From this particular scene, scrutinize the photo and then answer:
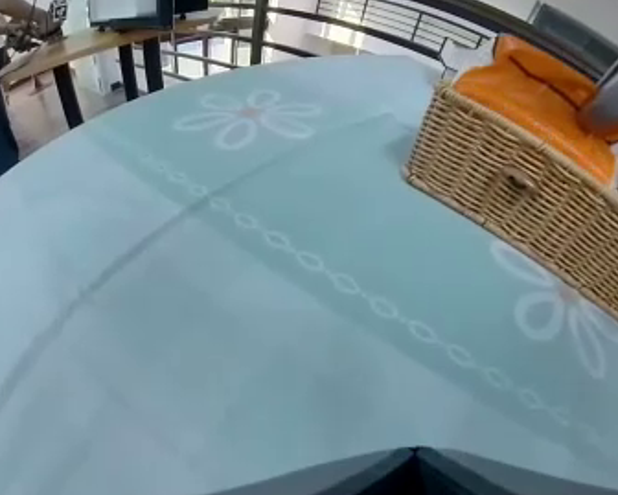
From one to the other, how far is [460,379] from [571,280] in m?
0.16

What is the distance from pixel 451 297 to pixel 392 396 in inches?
3.21

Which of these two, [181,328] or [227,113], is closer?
[181,328]

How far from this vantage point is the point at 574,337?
139 millimetres

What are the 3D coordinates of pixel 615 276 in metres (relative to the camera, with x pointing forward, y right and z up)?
(0.141, 0.252, -0.009)

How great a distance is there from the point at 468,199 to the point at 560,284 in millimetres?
116

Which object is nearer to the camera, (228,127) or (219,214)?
(219,214)

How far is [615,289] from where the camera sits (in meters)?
0.14

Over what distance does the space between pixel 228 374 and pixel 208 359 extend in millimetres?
13

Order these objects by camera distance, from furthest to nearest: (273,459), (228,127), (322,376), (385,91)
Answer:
(385,91), (228,127), (322,376), (273,459)

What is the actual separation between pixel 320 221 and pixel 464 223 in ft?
0.41

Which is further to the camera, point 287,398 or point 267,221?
point 267,221

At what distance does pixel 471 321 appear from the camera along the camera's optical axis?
151 mm

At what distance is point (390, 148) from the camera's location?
0.965 ft

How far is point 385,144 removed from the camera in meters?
0.30

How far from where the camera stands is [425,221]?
21.4 centimetres

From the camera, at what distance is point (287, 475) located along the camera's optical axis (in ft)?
0.33

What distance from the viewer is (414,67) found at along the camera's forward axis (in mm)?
627

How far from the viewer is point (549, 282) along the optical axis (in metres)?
0.18

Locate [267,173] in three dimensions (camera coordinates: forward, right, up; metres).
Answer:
(0.242, -0.035, 0.060)

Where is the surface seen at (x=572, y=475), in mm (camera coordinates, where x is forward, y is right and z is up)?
(73, 141, -128)

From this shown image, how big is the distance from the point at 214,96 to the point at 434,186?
11.46 inches

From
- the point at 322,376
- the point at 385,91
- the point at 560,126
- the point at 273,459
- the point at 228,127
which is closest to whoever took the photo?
the point at 273,459
